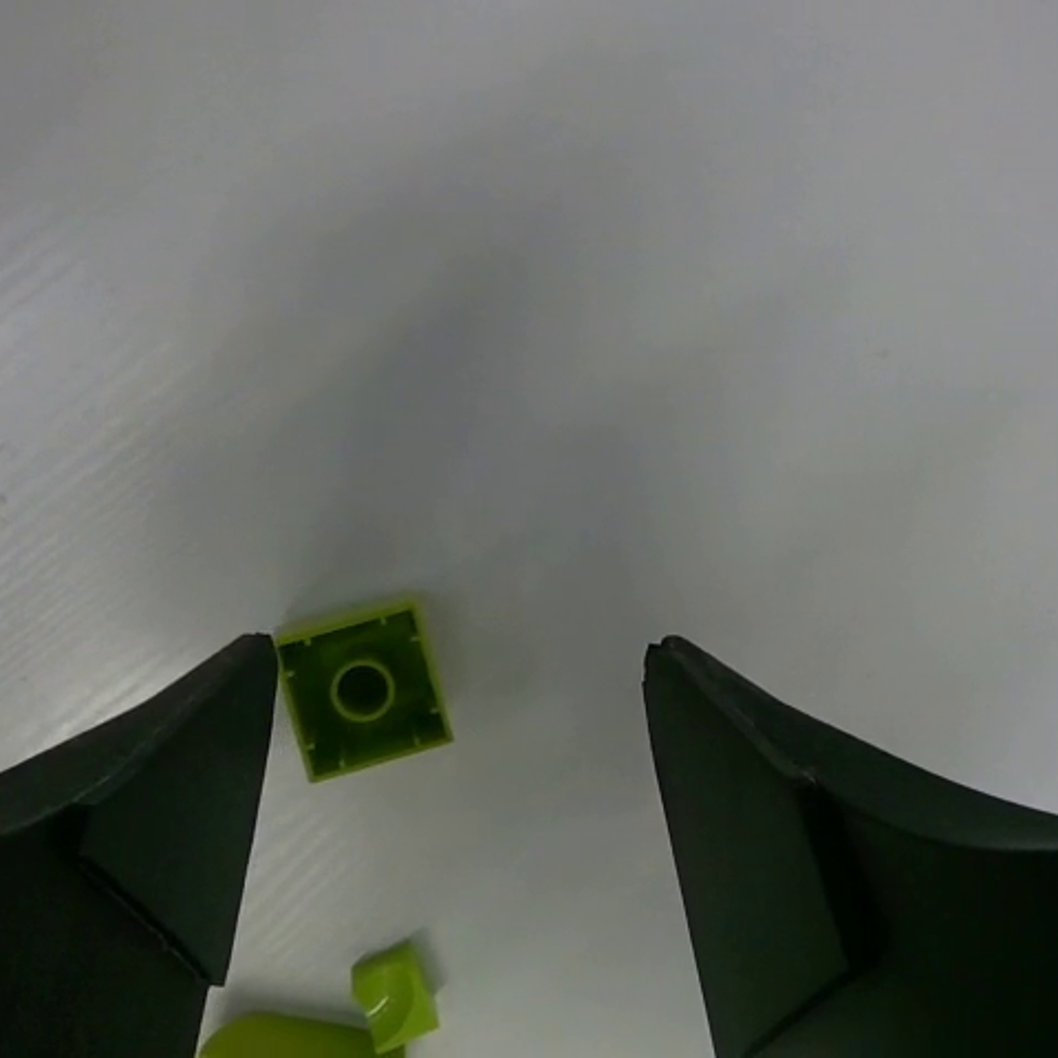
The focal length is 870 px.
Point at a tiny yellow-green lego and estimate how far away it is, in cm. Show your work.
Position in the image: (391, 981)
Opposite edges: (364, 1010), (428, 986)
Apparent size = √((428 - 364)² + (1010 - 986)²) = 68 px
Real size ≈ 1.6 cm
Distance = focal length × real size / apparent size = 870 × 1.6 / 68 = 20.5 cm
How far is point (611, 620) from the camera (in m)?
0.209
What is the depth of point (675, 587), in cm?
21.0
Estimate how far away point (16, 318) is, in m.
0.185
